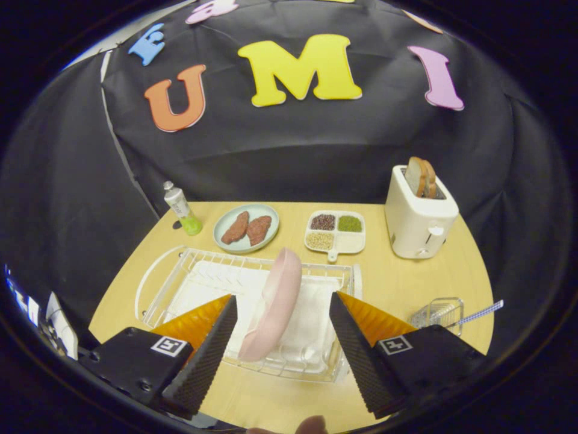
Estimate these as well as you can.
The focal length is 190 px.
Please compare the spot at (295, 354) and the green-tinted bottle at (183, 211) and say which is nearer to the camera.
the spot at (295, 354)
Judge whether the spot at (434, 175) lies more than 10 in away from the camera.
yep
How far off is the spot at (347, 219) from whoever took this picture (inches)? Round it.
approx. 22 in
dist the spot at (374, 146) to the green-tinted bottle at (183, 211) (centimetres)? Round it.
approx. 65 cm
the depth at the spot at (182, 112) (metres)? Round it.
approx. 0.54 m
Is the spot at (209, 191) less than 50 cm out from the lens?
nope
